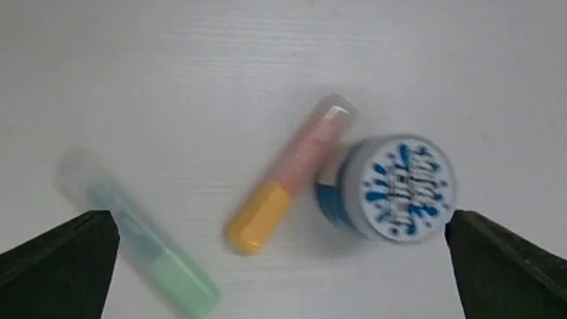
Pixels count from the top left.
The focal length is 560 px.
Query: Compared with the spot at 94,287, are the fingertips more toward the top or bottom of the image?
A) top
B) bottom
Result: A
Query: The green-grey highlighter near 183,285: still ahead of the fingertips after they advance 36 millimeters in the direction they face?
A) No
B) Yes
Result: B
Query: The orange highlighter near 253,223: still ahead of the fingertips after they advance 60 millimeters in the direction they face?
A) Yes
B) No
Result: A
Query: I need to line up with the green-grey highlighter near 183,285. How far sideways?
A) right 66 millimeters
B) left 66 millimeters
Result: B
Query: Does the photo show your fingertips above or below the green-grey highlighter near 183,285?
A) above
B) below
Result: A
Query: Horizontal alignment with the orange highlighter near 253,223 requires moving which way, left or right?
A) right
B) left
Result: B
